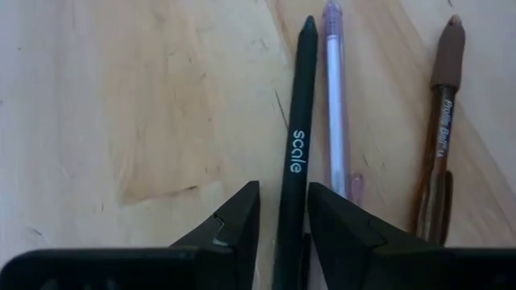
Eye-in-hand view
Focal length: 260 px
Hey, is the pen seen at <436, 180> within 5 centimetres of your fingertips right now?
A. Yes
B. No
B.
